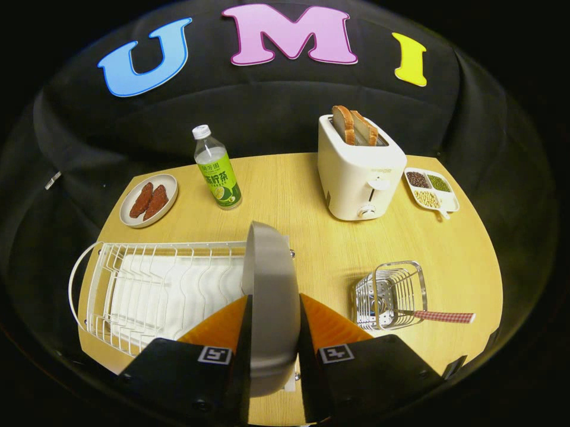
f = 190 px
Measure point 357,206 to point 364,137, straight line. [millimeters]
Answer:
141 millimeters.
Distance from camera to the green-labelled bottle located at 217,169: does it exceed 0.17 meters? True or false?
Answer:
True.
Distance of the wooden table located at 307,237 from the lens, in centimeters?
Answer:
35.0 centimeters.
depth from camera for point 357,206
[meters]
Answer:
0.323 meters.
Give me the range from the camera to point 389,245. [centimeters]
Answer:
32.5 centimeters.
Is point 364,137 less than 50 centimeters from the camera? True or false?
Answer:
True.
